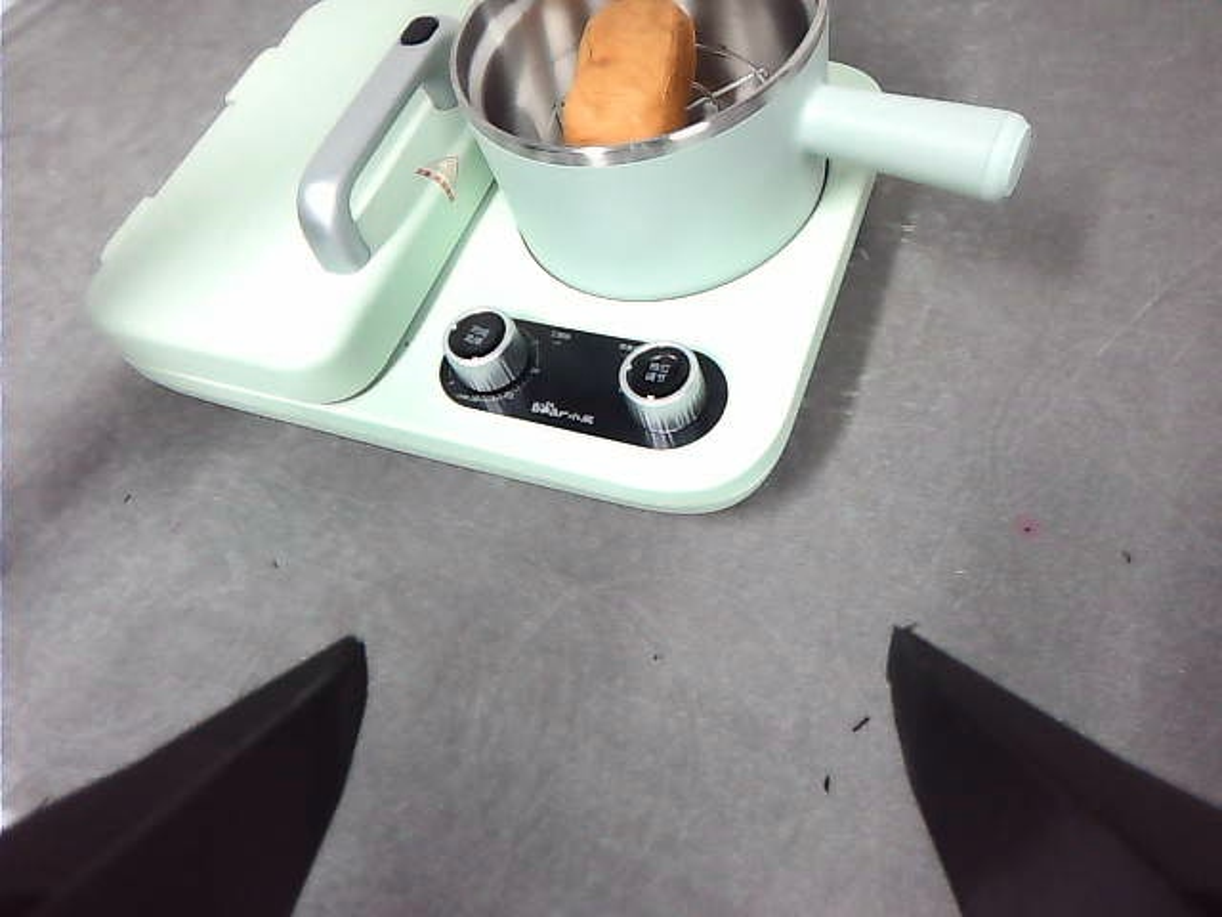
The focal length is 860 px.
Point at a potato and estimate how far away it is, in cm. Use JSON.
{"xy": [627, 71], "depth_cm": 35.2}
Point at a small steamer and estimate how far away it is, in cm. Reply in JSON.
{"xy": [650, 193], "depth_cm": 33.6}
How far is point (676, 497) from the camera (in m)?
0.344
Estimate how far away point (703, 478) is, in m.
0.340
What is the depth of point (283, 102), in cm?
47.4
